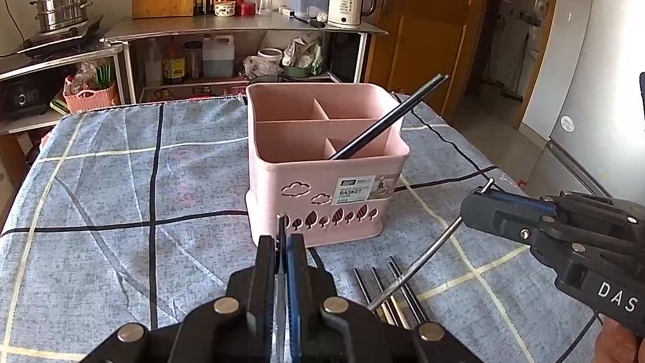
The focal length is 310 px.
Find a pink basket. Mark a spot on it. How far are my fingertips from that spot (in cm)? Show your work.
Where the fingertips would meet: at (277, 244), depth: about 13.1 cm
Pink basket: at (324, 170), depth: about 25.7 cm
Ahead = object depth - fingertip depth = 25.7 - 13.1 = 12.6 cm
Right of the fingertips: about 3.8 cm
Down from the fingertips: about -3.0 cm
Total distance = sqrt(ahead^2 + right^2 + down^2) = sqrt(12.6^2 + 3.8^2 + (-3.0)^2) = 13.5 cm
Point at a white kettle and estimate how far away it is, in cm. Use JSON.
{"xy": [348, 0], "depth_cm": 113.3}
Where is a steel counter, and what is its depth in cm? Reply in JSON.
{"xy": [243, 26], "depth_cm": 115.4}
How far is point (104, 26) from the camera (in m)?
1.264
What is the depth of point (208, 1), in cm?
132.7
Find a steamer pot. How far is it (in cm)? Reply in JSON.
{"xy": [62, 6], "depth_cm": 89.9}
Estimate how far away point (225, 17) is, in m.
1.298
